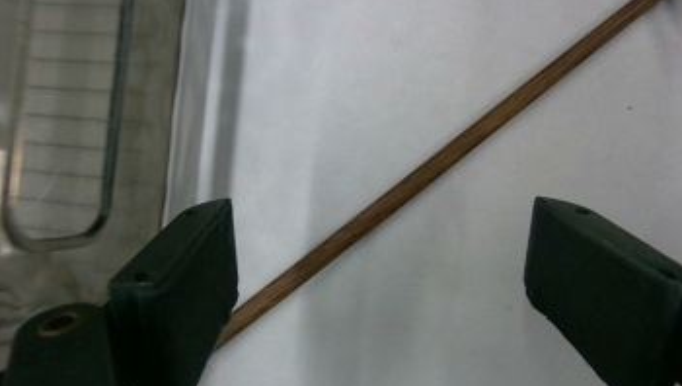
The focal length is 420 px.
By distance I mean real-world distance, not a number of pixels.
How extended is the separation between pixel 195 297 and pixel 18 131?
0.133 m

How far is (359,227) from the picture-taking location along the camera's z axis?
13.7cm

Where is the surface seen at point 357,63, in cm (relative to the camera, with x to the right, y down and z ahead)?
(0.6, -4.3, 14.0)

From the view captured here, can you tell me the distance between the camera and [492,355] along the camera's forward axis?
0.132 metres

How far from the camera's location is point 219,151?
0.147 meters

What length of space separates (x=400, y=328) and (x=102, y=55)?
0.466 ft

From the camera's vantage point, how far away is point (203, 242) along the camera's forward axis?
0.078 metres

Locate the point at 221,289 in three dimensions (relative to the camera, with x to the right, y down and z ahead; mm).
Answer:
(-24, 20, 86)

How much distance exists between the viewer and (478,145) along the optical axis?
0.133 meters

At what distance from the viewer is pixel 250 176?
145 mm

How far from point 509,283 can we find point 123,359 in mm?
109

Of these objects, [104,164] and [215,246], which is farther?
[104,164]

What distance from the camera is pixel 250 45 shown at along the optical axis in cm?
14.6

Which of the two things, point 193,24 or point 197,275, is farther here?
point 193,24

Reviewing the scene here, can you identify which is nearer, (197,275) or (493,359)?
(197,275)

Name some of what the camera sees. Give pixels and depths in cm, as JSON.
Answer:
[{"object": "thin brown chopstick", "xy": [443, 154], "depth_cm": 13.5}]

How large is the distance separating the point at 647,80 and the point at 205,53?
0.471 ft

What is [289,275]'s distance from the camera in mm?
142
